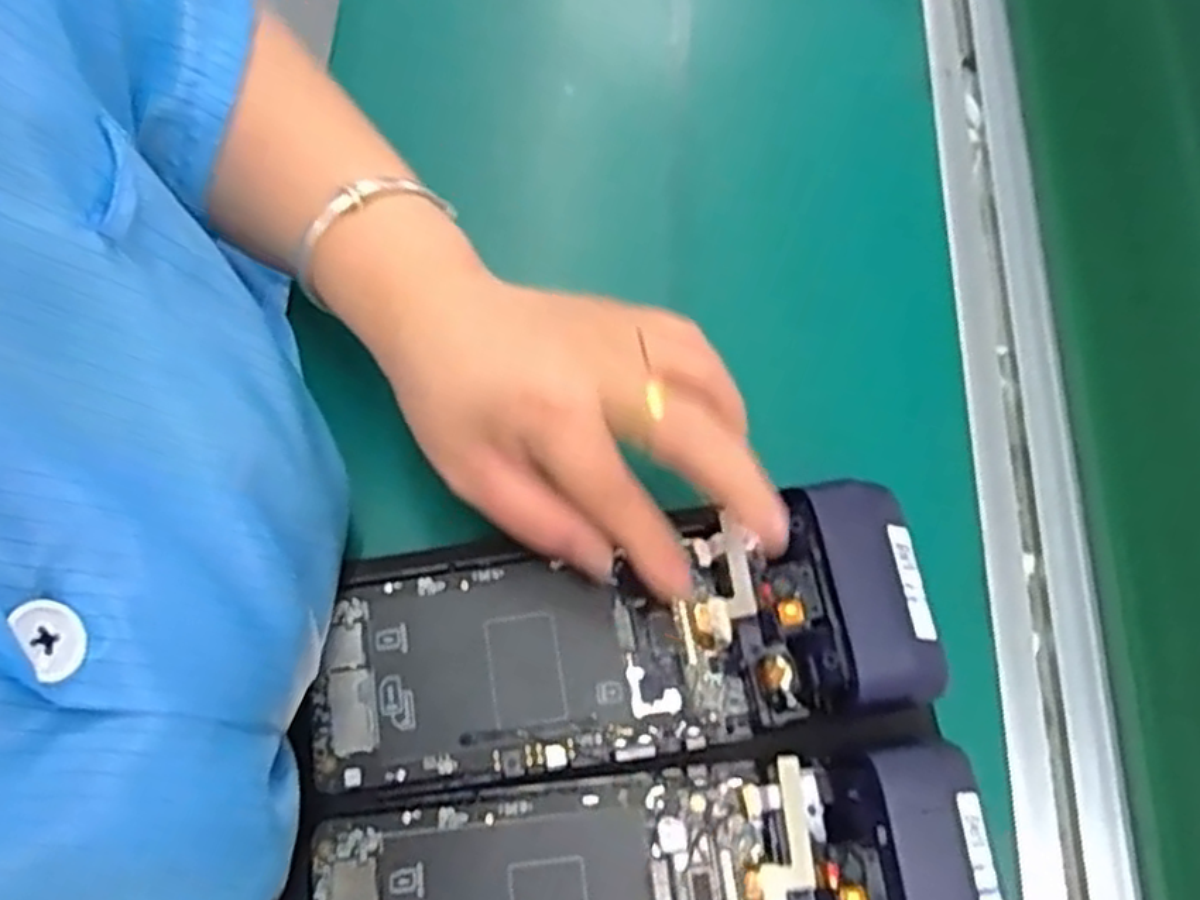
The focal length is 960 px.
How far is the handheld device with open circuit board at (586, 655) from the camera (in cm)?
34.8
